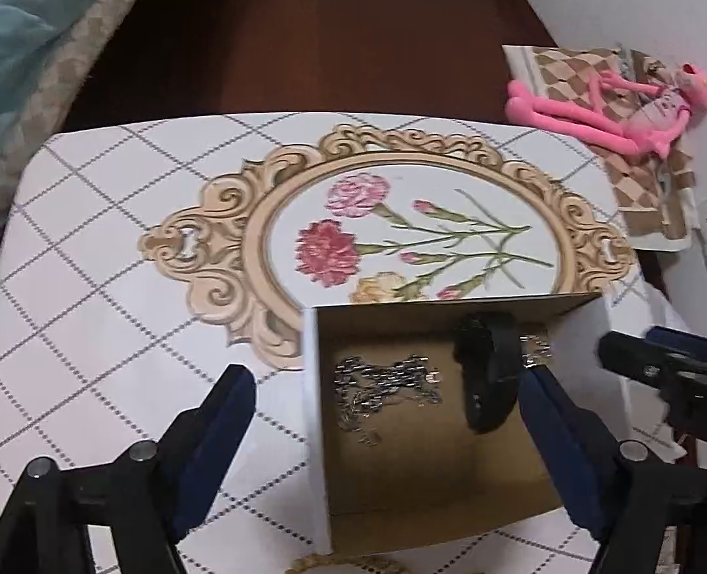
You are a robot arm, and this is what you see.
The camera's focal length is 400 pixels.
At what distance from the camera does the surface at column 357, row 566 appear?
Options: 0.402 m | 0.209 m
0.209 m
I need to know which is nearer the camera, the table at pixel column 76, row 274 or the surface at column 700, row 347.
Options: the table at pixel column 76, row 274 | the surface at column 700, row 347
the surface at column 700, row 347
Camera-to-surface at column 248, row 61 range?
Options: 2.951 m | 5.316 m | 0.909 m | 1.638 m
0.909 m
